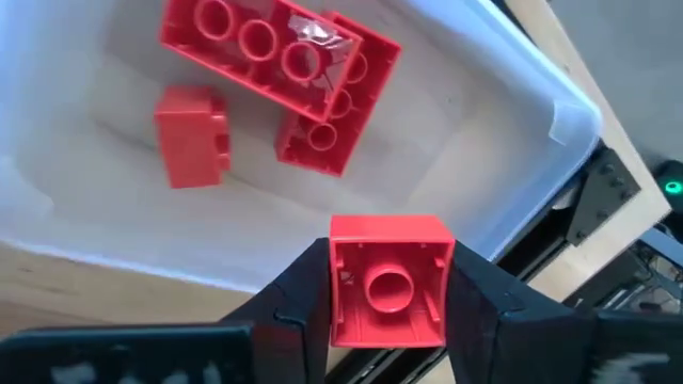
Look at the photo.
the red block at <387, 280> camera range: 94 millimeters
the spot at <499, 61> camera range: 172 millimeters
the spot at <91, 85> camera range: 142 millimeters
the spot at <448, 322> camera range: 84 millimeters
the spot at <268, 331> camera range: 46 millimeters
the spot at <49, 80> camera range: 137 millimeters
